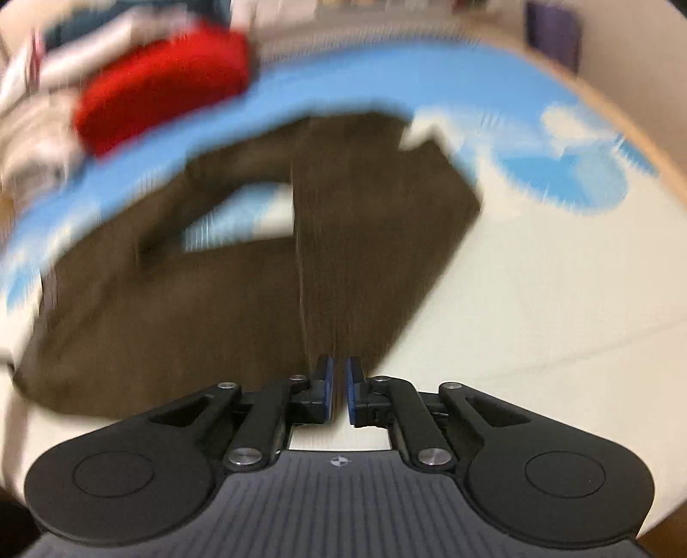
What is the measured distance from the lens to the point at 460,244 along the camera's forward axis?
0.340 metres

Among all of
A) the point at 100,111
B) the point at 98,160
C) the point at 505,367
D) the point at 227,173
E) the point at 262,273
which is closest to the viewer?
the point at 505,367

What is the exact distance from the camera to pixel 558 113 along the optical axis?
483mm

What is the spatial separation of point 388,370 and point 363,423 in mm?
187

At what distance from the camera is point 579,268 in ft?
0.956

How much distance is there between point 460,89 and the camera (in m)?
0.594

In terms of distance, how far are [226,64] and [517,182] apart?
74.6 cm

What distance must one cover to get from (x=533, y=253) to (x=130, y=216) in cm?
63.1

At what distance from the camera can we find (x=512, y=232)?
0.338 metres

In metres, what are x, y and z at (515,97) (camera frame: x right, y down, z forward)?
(0.383, -0.422, 0.542)

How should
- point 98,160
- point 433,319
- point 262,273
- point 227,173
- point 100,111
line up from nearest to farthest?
point 433,319 → point 262,273 → point 227,173 → point 100,111 → point 98,160

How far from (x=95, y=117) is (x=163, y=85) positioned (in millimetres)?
250

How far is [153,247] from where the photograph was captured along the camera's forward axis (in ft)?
1.312

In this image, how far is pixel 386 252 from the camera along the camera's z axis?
32.9cm

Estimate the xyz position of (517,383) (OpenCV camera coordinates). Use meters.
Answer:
(0.152, 0.083, 0.240)

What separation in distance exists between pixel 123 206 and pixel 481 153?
0.671m

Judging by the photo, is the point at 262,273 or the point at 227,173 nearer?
the point at 262,273

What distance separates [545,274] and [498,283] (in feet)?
0.196

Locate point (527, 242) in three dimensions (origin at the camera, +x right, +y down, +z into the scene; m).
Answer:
(0.213, -0.052, 0.325)

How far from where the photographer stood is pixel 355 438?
0.221 meters

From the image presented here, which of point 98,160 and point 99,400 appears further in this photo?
point 98,160

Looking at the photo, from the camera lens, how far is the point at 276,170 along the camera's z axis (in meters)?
0.412

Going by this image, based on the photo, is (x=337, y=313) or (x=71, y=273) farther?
(x=71, y=273)
